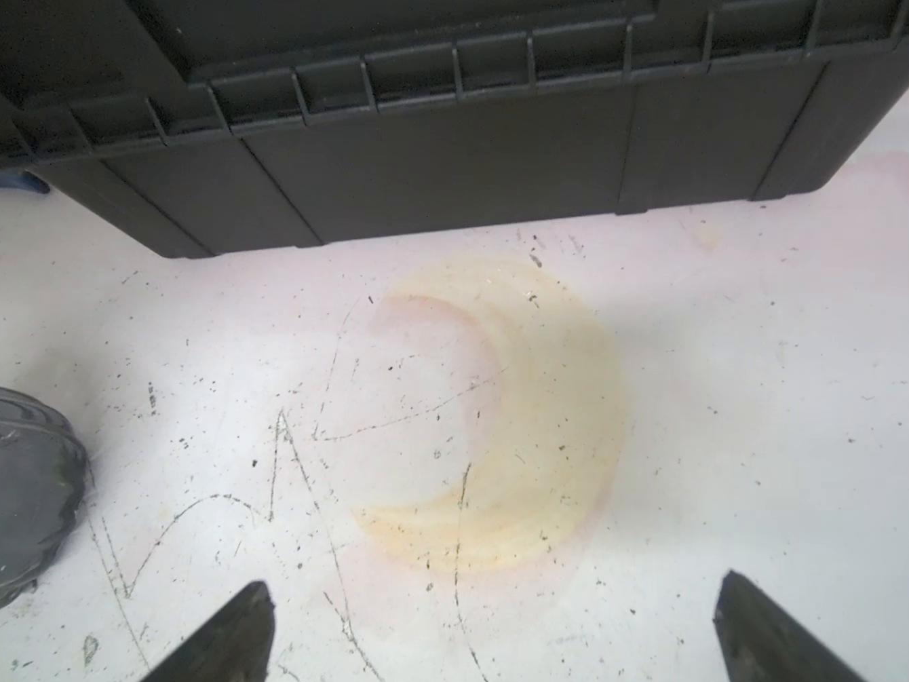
The off-center distance of the black toolbox at <248, 96> from the gripper centerline is 0.091 m left.
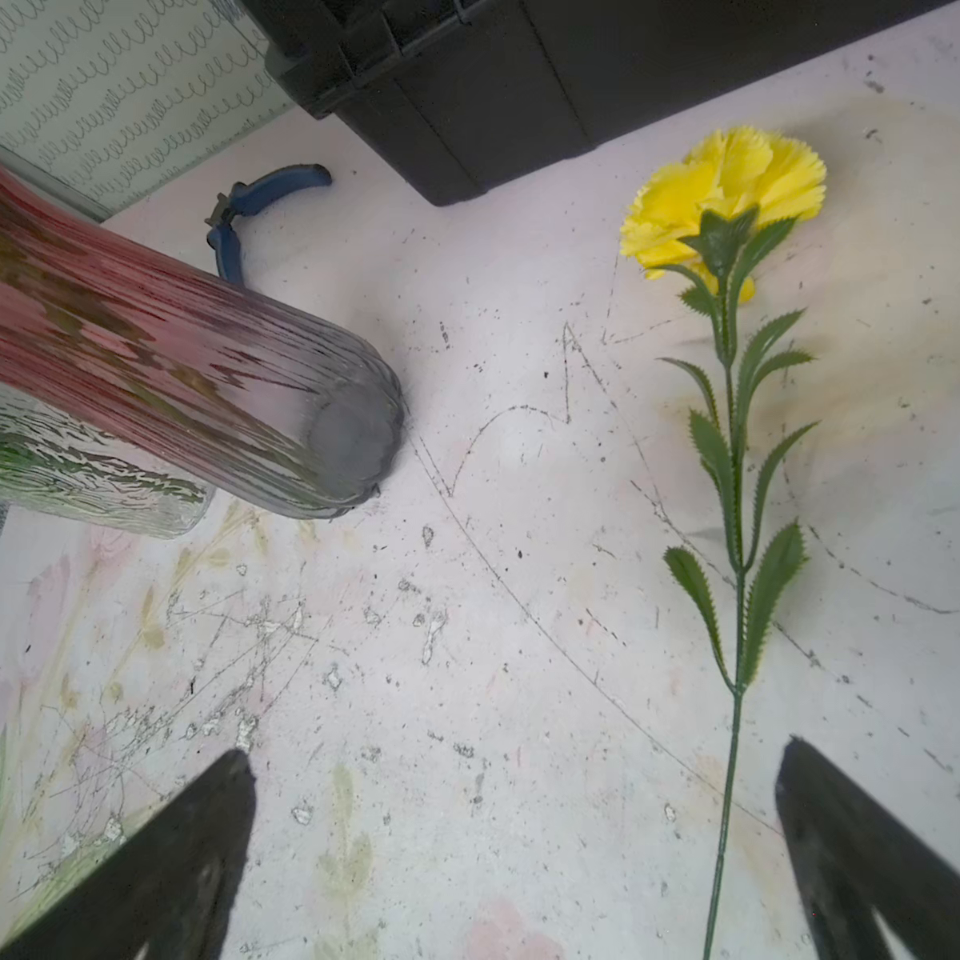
The off-center distance of the yellow carnation at <749, 165> from the gripper centerline is 0.081 m right.
